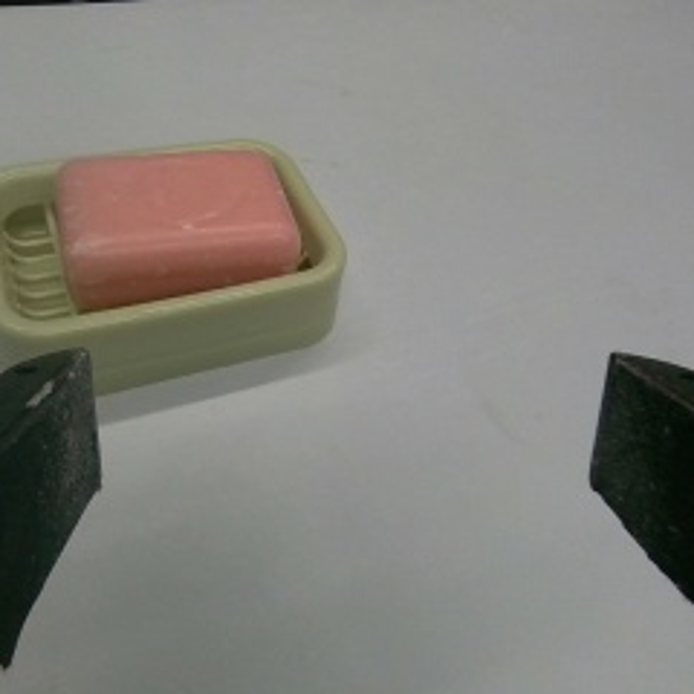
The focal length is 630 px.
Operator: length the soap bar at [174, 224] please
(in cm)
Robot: About 7.5 cm
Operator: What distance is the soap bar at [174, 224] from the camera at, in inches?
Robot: About 7.9 in
